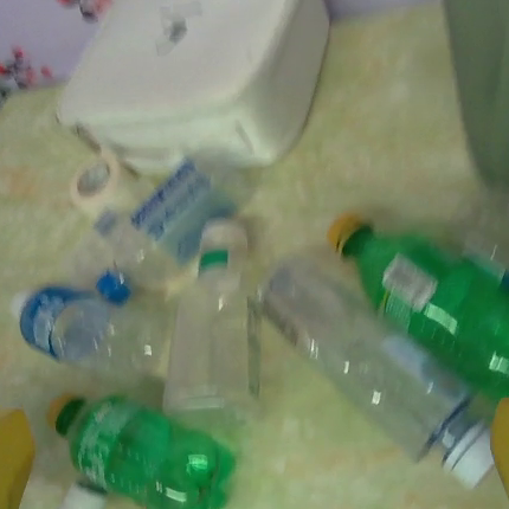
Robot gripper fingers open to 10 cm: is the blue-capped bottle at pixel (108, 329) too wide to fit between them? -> No
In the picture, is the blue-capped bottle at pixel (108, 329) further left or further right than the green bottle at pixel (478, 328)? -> Left
